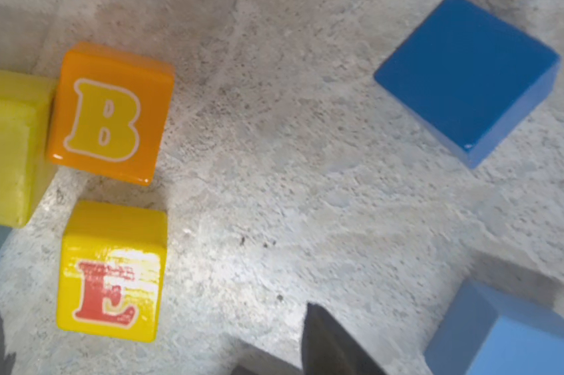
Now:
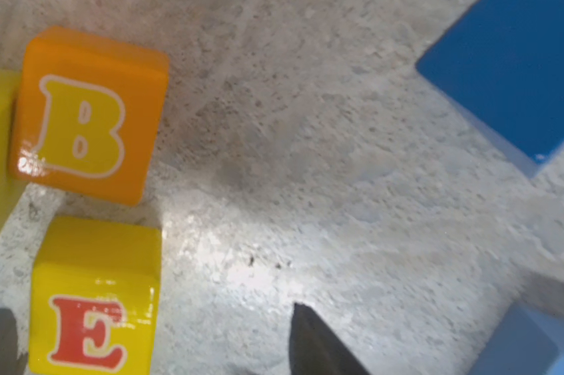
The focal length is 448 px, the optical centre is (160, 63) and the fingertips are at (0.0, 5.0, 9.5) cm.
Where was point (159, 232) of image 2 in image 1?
[165, 214]
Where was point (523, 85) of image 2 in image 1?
[455, 90]
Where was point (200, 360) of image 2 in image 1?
[199, 330]
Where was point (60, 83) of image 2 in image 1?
[90, 85]
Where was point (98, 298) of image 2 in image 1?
[116, 264]
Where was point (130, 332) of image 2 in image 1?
[142, 294]
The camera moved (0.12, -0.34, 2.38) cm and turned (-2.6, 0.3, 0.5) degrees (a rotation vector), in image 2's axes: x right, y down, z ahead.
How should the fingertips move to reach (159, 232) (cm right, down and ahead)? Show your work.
Match in image 1: (165, 214)
Lens distortion: small
Without the rotation = (165, 214) rotated by (2.6, -0.3, -0.5) degrees = (164, 192)
Disparity in y = 192 - 232 = -40 px
Pixels from centre = 192 - 63 = 129 px
Depth = (focal length * move down - pixels from centre * move ahead) / disparity = (448 * (-0.34) - 129 * 2.38) / (-40) = (-152.32 - 307.02) / (-40) = -459.34 / (-40) = 11.5 cm
Right of the camera: about 0.0 cm
Down from the camera: about 4.1 cm
Offset = (right, down, depth) - fingertips = (0.0, 4.1, 11.5) - (0.0, 5.0, 9.5) = (0.0, -0.9, 2.0) cm
Between the fingers? no
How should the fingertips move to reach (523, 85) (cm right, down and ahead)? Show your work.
Match in image 1: (455, 90)
Lens distortion: small
Without the rotation = (455, 90) rotated by (2.6, -0.3, -0.5) degrees = (451, 67)
Disparity in x = 451 - 523 = -72 px
Pixels from centre = 451 - 160 = 291 px
Depth = (focal length * move right - pixels from centre * move ahead) / disparity = (448 * 0.12 - 291 * 2.38) / (-72) = (53.76 - 692.58) / (-72) = -638.82 / (-72) = 8.9 cm
Right of the camera = (x - centre x) * depth / focal length = (523 - 160) * 8.9 / 448 = 7.2 cm
Down from the camera = (y - centre y) * depth / focal length = (85 - 63) * 8.9 / 448 = 0.4 cm
Offset = (right, down, depth) - fingertips = (7.2, 0.4, 8.9) - (0.0, 5.0, 9.5) = (7.2, -4.6, -0.6) cm
Between the fingers? no
